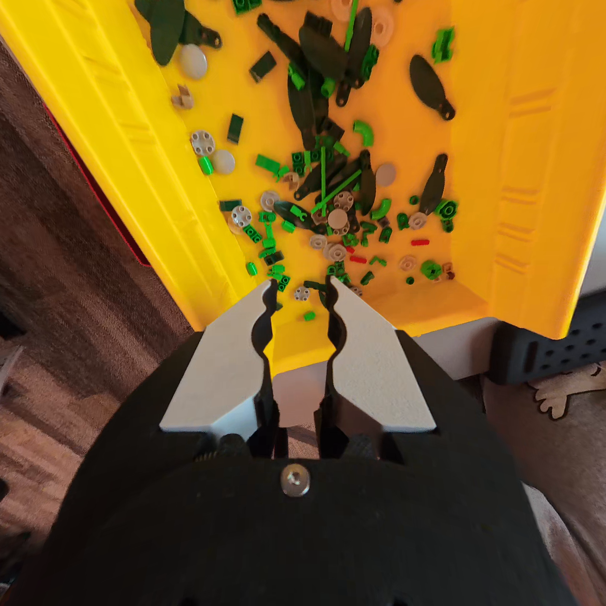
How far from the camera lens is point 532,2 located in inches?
4.62

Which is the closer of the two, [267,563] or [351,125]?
[267,563]

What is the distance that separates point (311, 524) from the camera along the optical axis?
0.044m

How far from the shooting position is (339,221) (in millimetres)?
206

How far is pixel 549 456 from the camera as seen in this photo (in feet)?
0.885

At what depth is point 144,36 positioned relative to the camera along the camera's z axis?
5.96 inches

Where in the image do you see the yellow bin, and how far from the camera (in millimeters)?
[108, 108], 111 millimeters

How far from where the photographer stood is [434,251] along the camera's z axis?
0.770 ft

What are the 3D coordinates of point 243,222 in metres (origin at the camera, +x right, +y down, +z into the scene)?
(-0.048, -0.064, 0.202)

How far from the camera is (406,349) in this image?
86 mm

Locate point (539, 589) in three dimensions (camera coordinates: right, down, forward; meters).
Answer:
(0.037, 0.045, 0.040)

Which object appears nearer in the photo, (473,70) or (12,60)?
(473,70)

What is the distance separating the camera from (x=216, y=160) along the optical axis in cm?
18.4

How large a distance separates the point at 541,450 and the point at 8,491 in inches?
107.28

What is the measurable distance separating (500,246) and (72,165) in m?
1.117

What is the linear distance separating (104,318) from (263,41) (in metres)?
1.221

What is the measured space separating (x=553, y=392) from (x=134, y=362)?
1395 millimetres

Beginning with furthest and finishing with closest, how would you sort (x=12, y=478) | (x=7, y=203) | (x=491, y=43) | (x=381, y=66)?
(x=12, y=478) → (x=7, y=203) → (x=381, y=66) → (x=491, y=43)
